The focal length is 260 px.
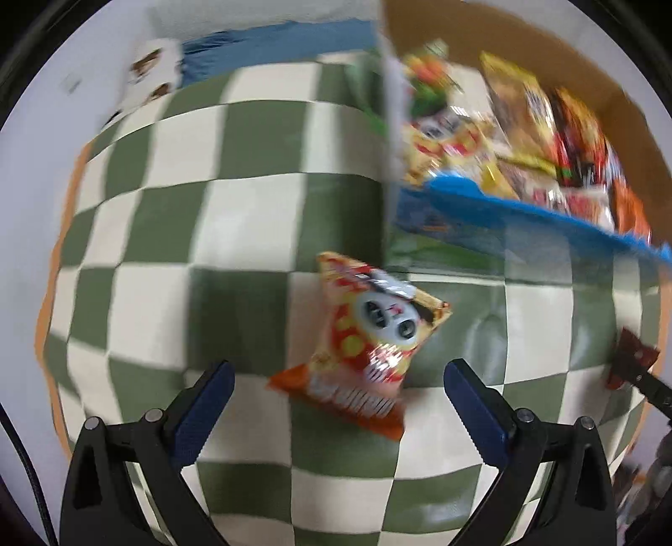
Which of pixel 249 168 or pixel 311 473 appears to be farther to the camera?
pixel 249 168

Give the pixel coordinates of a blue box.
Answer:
(524, 209)

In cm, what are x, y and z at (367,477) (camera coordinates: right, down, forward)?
(2.1, 13.0, 13.8)

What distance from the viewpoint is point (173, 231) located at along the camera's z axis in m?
0.166

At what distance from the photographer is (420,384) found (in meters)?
0.151

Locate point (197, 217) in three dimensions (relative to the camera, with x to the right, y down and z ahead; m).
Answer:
(-0.100, -0.047, 0.168)

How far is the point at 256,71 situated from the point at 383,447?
32.9 centimetres

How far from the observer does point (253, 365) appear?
0.503 feet

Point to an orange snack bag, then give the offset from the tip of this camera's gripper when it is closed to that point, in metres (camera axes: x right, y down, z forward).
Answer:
(370, 340), offset (0.017, -0.006, -0.004)

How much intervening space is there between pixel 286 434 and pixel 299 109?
24.0 cm

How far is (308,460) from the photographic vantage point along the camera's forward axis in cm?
14.3

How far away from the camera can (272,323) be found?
158 mm

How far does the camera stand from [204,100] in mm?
180

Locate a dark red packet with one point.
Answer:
(629, 344)

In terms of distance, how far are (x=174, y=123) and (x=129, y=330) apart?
18.9 centimetres

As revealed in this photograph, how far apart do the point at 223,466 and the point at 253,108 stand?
0.919 feet

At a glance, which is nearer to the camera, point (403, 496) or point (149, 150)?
point (403, 496)

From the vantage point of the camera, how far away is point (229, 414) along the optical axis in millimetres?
148

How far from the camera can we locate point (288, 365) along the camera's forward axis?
0.154 m
